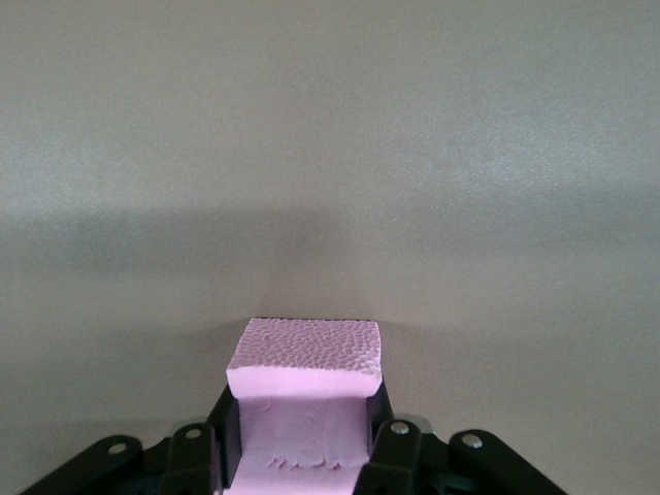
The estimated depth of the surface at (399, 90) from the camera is 0.18 metres.
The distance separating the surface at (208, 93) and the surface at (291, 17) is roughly 0.05 metres.
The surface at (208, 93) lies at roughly 0.18 metres from the camera.
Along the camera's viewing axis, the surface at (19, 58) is 0.18 metres out.
